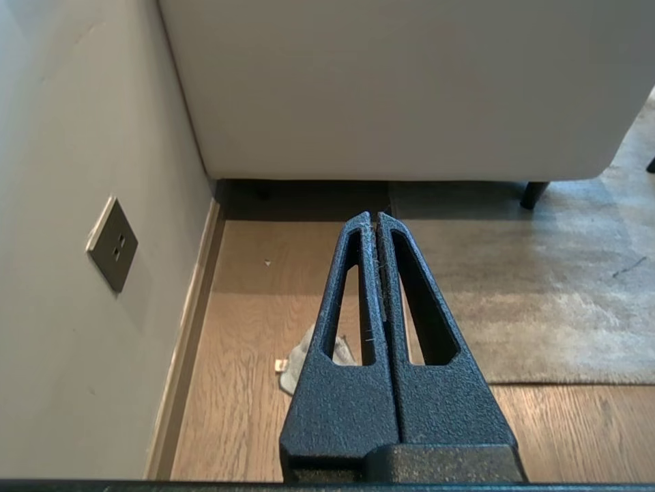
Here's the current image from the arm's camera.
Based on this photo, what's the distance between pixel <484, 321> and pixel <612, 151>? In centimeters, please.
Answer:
42.4 cm
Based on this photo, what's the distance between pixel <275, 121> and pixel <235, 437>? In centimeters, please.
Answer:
55.9 cm
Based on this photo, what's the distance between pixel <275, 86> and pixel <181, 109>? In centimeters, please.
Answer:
17.2 cm
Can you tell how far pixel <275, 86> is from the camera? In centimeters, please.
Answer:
77.4 cm
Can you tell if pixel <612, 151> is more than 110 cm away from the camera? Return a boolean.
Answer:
false
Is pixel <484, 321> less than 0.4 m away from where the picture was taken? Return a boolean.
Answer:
false
